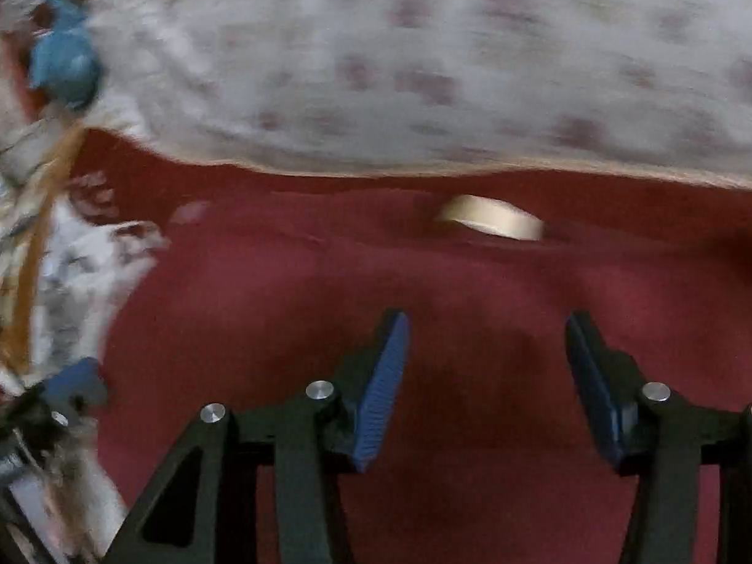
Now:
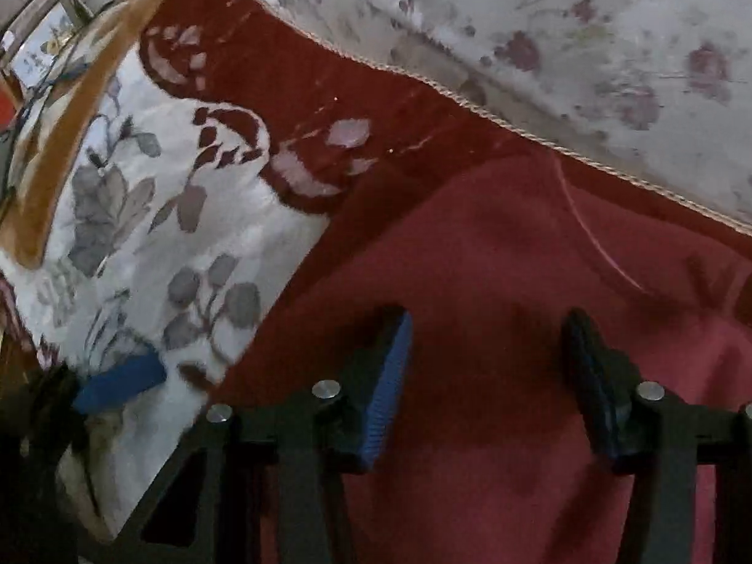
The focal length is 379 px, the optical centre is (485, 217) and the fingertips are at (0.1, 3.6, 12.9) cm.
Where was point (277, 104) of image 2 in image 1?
[157, 210]
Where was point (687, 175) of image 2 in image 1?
[384, 152]
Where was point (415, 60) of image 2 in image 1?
[231, 152]
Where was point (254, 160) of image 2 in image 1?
[153, 252]
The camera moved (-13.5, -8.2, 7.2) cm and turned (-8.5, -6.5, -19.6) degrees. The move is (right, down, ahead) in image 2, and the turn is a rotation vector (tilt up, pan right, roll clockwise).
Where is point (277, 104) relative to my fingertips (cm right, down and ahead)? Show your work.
Match in image 1: (157, 210)
Lens distortion: too large to triangulate
Depth by eye ≈ 27.3 cm
Right of the camera ≈ -17.4 cm
Down from the camera ≈ -9.5 cm
From the fingertips = (right, down, depth) - fingertips = (-17.4, -9.5, 27.3) - (0.1, 3.6, 12.9) = (-17.5, -13.1, 14.4) cm
Between the fingers? no
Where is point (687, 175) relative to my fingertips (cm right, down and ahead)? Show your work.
Match in image 1: (384, 152)
Lens distortion: too large to triangulate
Depth by eye ≈ 19.8 cm
Right of the camera ≈ 11.8 cm
Down from the camera ≈ -2.4 cm
From the fingertips = (right, down, depth) - fingertips = (11.8, -2.4, 19.8) - (0.1, 3.6, 12.9) = (11.7, -6.0, 6.9) cm
Between the fingers? no
